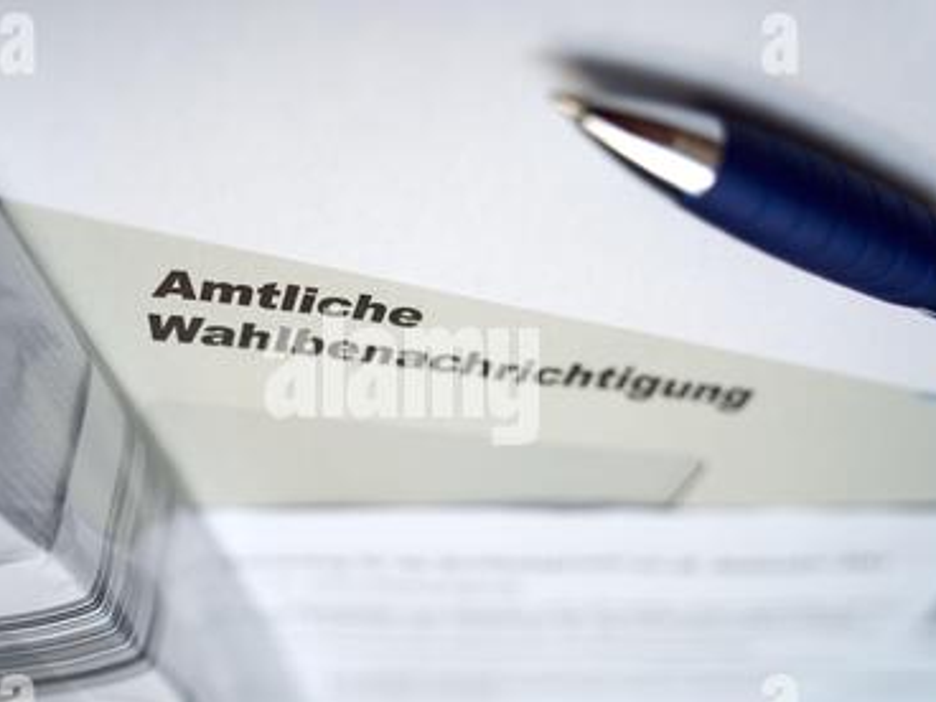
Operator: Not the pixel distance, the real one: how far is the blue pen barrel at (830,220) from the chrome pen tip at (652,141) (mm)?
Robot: 27 mm.
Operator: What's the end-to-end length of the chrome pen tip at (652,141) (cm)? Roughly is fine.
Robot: 2 cm.
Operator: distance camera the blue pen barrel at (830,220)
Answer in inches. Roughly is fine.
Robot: 7 in.
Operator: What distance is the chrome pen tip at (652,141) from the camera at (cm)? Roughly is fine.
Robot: 17 cm.
